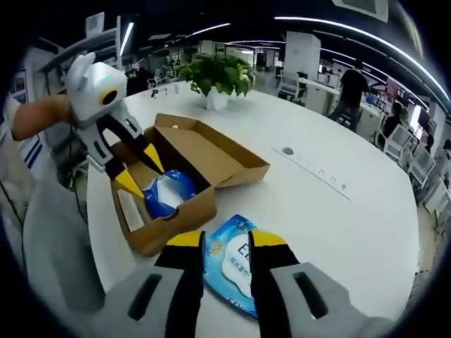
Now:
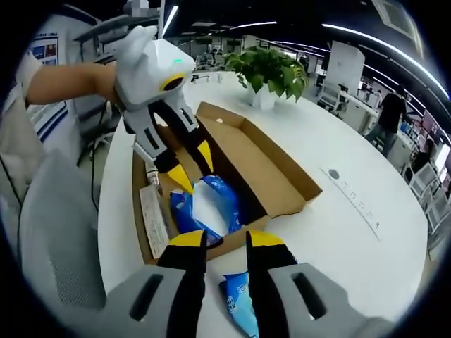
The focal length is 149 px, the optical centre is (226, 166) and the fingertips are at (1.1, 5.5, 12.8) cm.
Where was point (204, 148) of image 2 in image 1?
[151, 151]
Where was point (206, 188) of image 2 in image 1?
[168, 180]
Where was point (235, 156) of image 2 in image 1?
[187, 151]
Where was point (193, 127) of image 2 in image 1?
[138, 134]
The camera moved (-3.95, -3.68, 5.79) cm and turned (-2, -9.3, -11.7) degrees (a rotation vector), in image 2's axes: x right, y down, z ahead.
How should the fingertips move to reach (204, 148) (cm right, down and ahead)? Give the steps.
In image 1: (151, 151)
Lens distortion: too large to triangulate
Depth by eye ~ 20.7 cm
Right of the camera = (x - centre x) * depth / focal length = (204 - 226) * 20.7 / 149 = -3.1 cm
Down from the camera = (y - centre y) * depth / focal length = (148 - 166) * 20.7 / 149 = -2.5 cm
Offset = (right, down, depth) - fingertips = (-3.1, -2.5, 20.7) - (1.1, 5.5, 12.8) = (-4.2, -8.0, 7.9) cm
Between the fingers? no
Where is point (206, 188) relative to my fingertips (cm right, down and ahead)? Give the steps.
In image 1: (168, 180)
Lens distortion: small
Without the rotation = (168, 180) rotated by (2, 9.3, 11.7) degrees = (193, 165)
Parallax in y = 165 - 188 = -23 px
Pixels from centre = 165 - 166 = -1 px
Depth = (focal length * move down - pixels from centre * move ahead) / parallax = (149 * (-3.68) - (-1) * 5.79) / (-23) = (-548.32 - (-5.79)) / (-23) = -542.53 / (-23) = 23.6 cm
Right of the camera = (x - centre x) * depth / focal length = (206 - 226) * 23.6 / 149 = -3.2 cm
Down from the camera = (y - centre y) * depth / focal length = (188 - 166) * 23.6 / 149 = 3.5 cm
Offset = (right, down, depth) - fingertips = (-3.2, 3.5, 23.6) - (1.1, 5.5, 12.8) = (-4.3, -2.0, 10.8) cm
Between the fingers? no
